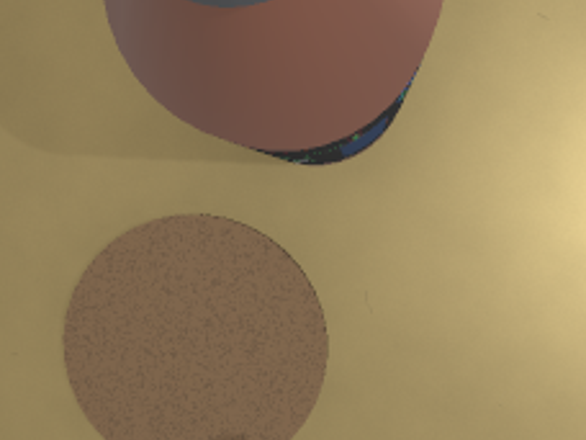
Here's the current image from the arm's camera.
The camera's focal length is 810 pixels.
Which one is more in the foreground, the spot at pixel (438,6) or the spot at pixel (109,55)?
the spot at pixel (438,6)

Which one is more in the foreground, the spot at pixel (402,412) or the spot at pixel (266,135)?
the spot at pixel (266,135)

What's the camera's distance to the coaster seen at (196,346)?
0.265 m

